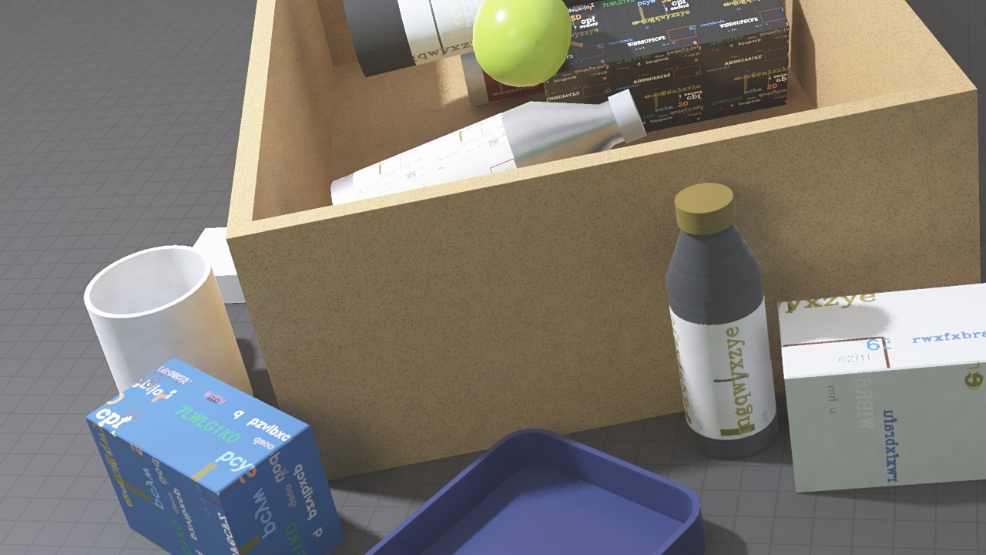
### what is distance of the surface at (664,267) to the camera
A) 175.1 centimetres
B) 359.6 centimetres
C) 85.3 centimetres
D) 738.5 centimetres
C

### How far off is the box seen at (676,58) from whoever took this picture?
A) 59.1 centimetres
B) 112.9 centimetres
B

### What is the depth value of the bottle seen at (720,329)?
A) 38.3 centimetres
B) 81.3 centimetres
B

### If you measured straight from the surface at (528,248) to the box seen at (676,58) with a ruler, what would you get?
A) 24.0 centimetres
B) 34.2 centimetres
B

